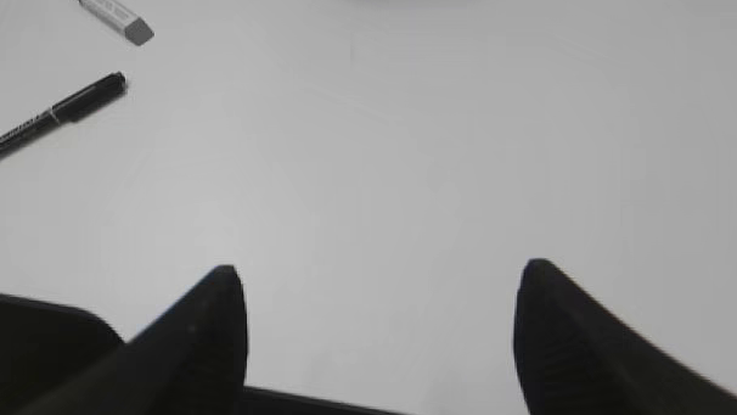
the pen seen at <77, 106> ahead of fingertips along the gripper's pointing direction ... 273 mm
the pen seen at <77, 106> L/R of the fingertips ... Left
